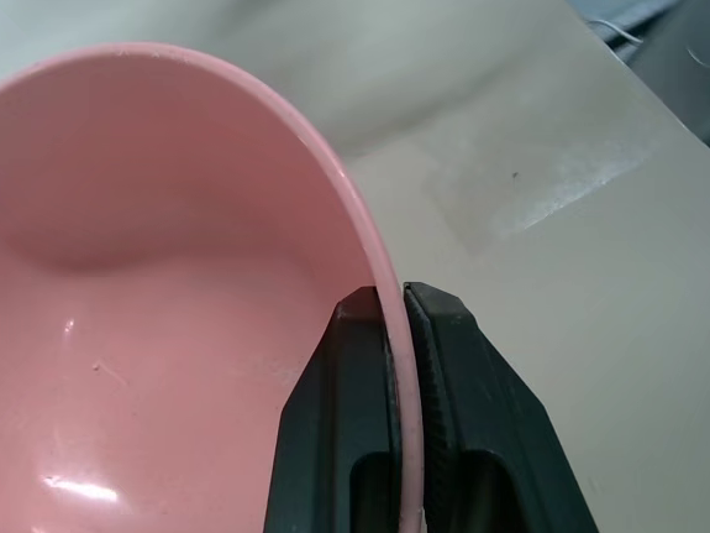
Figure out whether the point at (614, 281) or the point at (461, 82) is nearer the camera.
point at (614, 281)
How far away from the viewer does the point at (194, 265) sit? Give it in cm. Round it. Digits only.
13
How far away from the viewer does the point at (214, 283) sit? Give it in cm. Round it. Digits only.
13
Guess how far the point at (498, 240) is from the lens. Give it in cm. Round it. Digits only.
15
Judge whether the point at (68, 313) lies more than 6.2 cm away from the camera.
yes
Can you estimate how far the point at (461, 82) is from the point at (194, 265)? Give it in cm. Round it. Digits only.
11
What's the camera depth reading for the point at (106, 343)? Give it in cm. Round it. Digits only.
14
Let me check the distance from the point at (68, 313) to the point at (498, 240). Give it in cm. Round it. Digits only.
13
